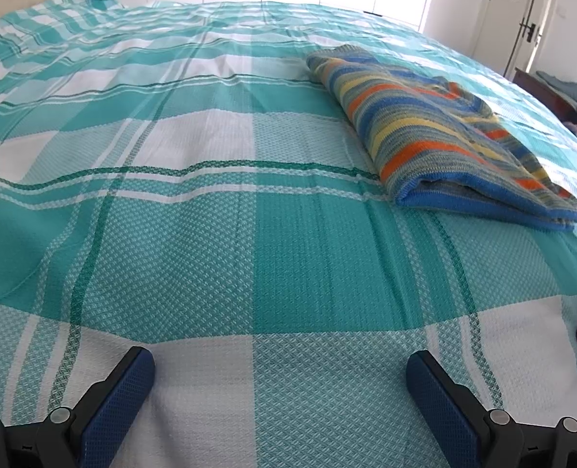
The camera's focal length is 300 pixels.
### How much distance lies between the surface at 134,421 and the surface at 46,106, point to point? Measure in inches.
around 13.5 inches

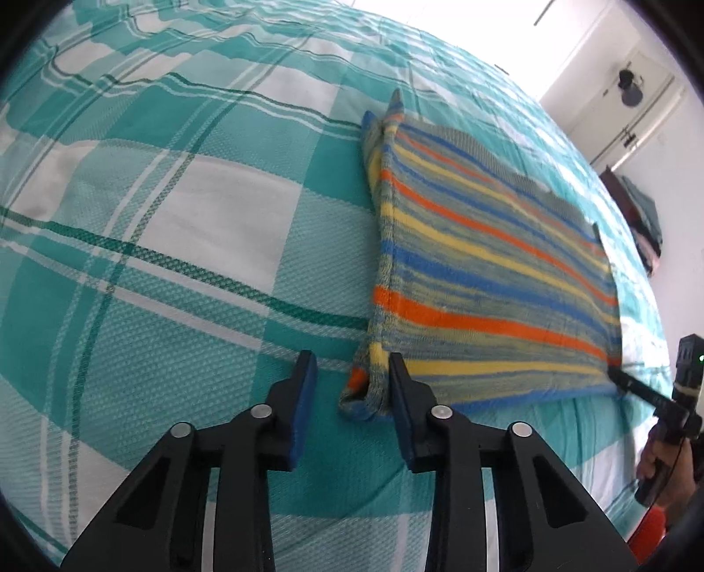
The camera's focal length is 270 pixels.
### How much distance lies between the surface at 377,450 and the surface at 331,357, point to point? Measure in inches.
around 1.8 inches

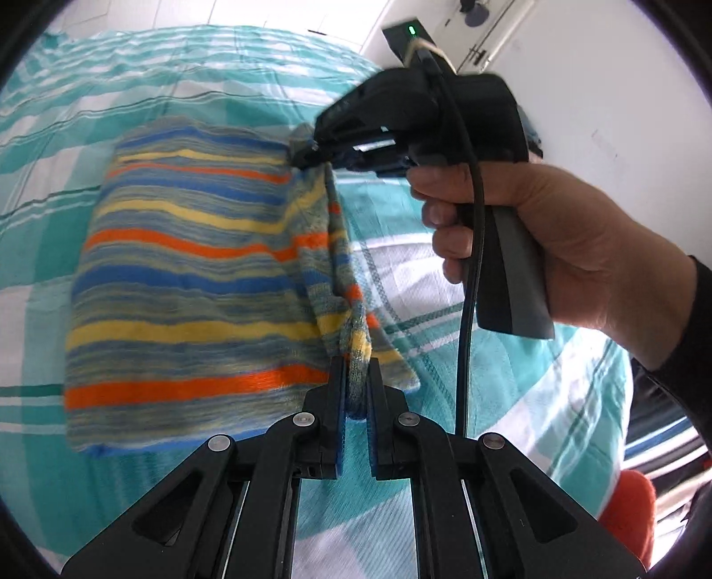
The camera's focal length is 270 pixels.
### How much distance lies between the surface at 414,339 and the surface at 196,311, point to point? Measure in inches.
around 5.3 inches

